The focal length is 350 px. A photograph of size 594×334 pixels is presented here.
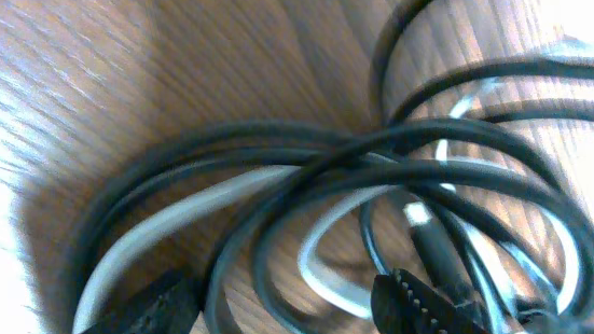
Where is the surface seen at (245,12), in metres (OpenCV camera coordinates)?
(-0.014, -0.041, 0.091)

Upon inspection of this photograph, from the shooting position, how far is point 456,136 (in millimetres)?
133

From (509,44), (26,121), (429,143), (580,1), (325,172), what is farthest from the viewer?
(580,1)

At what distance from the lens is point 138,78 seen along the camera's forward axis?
8.1 centimetres

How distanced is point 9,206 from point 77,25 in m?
0.042

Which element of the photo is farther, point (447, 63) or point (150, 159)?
point (447, 63)

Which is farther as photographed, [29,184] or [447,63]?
[447,63]

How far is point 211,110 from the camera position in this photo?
0.091 m

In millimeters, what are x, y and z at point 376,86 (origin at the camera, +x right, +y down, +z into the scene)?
(26, -27, 117)

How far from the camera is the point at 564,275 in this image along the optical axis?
0.200 m

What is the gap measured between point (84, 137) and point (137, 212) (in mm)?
22

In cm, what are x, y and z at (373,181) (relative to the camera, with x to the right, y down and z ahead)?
(2.4, 0.5, 11.3)

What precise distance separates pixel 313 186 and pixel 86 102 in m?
0.063

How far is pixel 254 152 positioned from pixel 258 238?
0.084 feet

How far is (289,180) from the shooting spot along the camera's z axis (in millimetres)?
103

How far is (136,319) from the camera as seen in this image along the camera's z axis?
0.215ft

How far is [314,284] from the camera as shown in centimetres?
11.9

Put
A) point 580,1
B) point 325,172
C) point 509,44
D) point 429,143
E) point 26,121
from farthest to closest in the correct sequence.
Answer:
1. point 580,1
2. point 509,44
3. point 429,143
4. point 325,172
5. point 26,121

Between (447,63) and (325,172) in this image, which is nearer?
(325,172)

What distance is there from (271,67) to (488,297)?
13.1 centimetres

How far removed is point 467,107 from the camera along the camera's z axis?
142 mm

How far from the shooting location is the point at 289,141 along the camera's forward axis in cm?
10.4

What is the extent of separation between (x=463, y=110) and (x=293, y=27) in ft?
0.268
